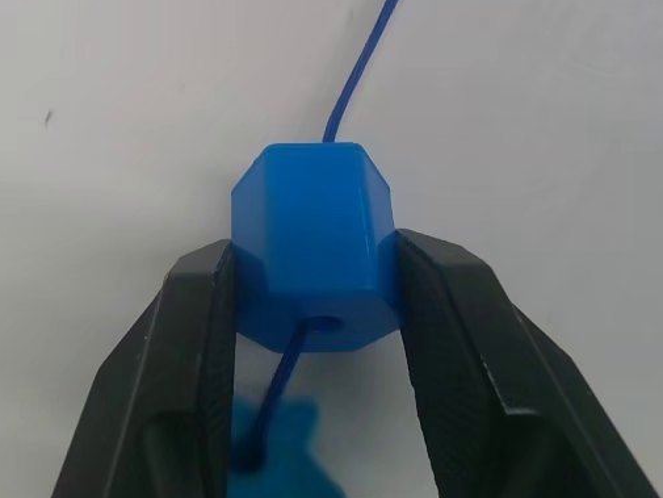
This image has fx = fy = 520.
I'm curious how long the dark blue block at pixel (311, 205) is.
1.5 inches
